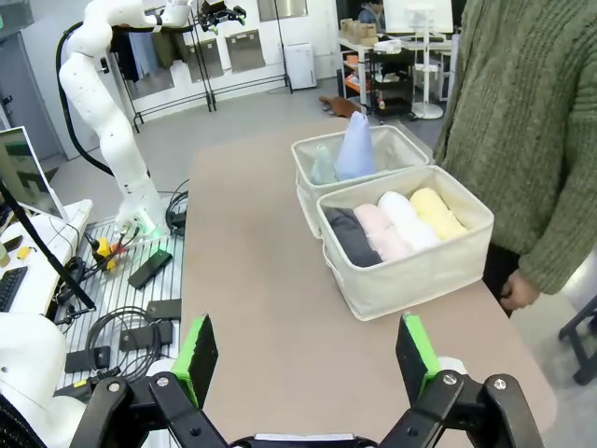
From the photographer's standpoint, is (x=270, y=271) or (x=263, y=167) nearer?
(x=270, y=271)

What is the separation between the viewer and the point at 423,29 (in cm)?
258.1

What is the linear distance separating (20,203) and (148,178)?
0.65 m

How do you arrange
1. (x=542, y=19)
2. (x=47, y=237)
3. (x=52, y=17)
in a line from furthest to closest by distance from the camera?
(x=52, y=17) → (x=47, y=237) → (x=542, y=19)

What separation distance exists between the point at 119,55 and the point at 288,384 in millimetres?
4373

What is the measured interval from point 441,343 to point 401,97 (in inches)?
124.16

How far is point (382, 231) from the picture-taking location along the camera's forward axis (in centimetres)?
62.5

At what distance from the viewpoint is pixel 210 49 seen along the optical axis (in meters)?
3.74

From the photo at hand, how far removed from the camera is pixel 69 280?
68.1 centimetres

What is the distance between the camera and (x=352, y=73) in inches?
133.75

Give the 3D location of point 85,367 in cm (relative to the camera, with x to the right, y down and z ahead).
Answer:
(-54.7, 34.5, 69.9)

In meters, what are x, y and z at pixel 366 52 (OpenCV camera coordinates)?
(0.622, -1.669, 2.806)

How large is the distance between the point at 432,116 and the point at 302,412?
3.27 metres

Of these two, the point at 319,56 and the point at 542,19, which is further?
the point at 319,56

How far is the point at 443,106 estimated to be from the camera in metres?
3.27

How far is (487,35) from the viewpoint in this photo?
491mm

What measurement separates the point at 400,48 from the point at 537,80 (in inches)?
110.36

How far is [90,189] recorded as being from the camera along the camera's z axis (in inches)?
122.98

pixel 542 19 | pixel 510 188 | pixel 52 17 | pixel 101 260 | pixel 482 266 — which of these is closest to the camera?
pixel 542 19

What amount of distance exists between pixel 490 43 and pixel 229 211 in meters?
0.73

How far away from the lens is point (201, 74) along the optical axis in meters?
3.93

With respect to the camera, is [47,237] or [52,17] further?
[52,17]

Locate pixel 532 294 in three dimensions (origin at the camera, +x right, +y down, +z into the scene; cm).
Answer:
(41.6, 11.0, 49.9)
